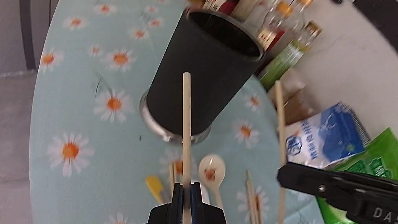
**Ignore everything else; how wide is the black holder cup at [204, 78]? A rough figure will do.**
10 cm

**Need depth of the yellow-handled spoon at [155, 187] from the camera. A rough figure will do.**
25 cm

**The black holder cup at [204, 78] and the yellow-handled spoon at [155, 187]: distance? A rough figure will do.**
14 cm

